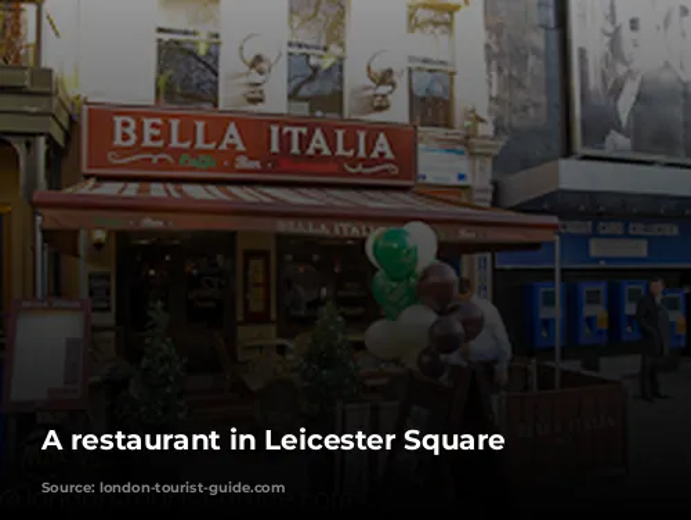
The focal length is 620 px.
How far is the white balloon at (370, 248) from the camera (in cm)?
502.5
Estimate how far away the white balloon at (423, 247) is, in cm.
479.3
